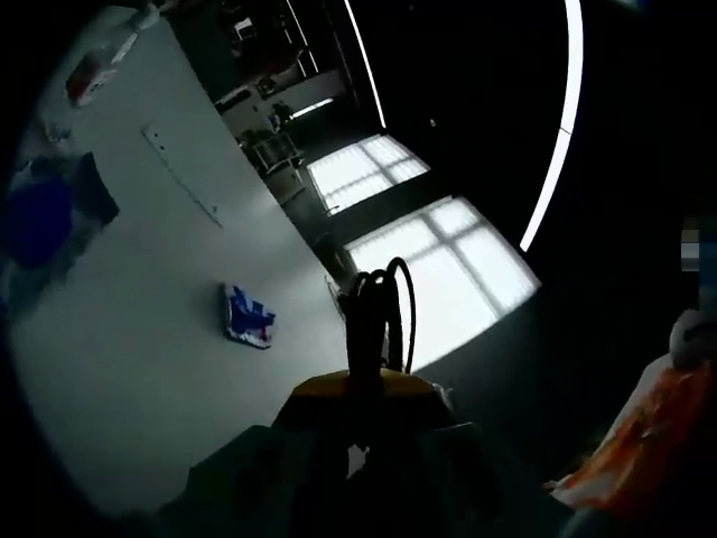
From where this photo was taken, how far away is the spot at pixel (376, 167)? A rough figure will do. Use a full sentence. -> The spot at pixel (376, 167) lies at roughly 385 centimetres from the camera.
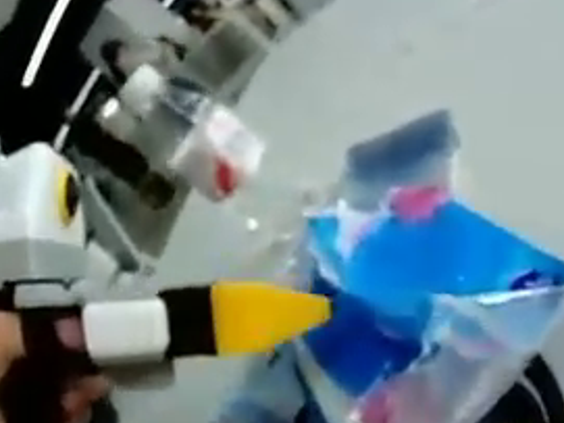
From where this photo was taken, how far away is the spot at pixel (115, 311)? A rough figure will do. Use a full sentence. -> The spot at pixel (115, 311) lies at roughly 13 centimetres from the camera.
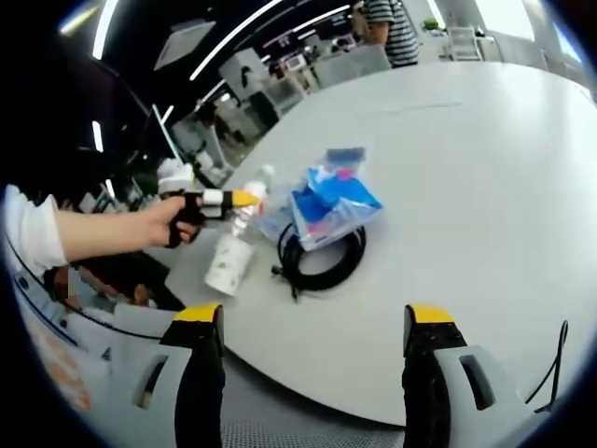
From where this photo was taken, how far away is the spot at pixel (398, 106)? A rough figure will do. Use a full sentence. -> The spot at pixel (398, 106) lies at roughly 42 centimetres from the camera.
